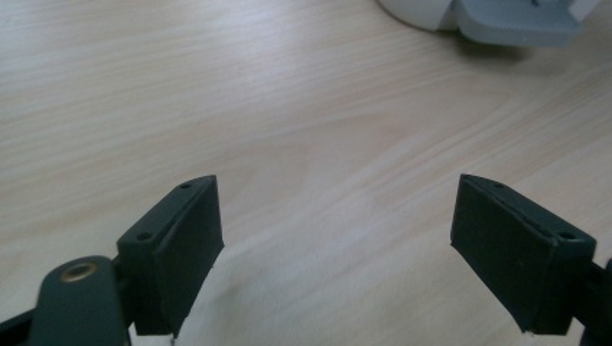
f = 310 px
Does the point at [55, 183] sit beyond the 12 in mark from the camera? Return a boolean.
False
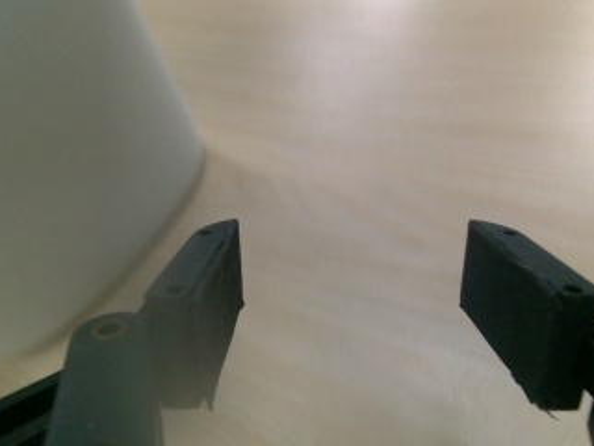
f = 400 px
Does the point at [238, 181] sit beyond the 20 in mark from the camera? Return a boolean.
False
